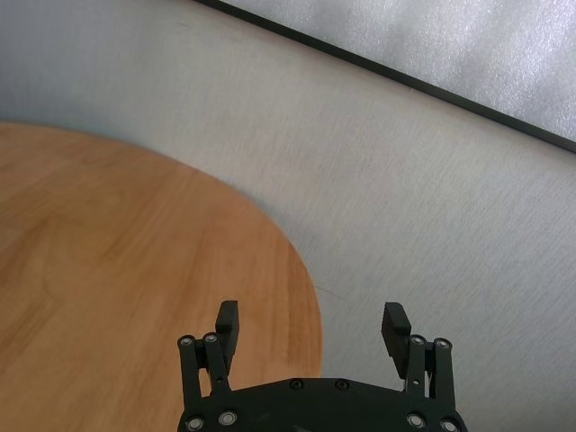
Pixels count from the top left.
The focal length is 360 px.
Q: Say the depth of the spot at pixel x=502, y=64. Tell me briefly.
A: The spot at pixel x=502, y=64 sits 412mm from the camera.
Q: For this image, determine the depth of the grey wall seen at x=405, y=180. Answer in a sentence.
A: From the lens, the grey wall seen at x=405, y=180 is about 517mm away.
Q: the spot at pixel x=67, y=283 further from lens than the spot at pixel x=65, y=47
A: no
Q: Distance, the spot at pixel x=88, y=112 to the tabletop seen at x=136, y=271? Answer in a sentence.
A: The segment joining the spot at pixel x=88, y=112 and the tabletop seen at x=136, y=271 has a length of 398mm.
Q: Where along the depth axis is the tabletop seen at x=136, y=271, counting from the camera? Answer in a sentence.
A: The tabletop seen at x=136, y=271 appears at a camera distance of 352mm.
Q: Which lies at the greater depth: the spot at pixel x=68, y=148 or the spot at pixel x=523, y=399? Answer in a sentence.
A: In terms of distance to the camera, between the spot at pixel x=68, y=148 and the spot at pixel x=523, y=399 the larger belongs to the spot at pixel x=523, y=399.
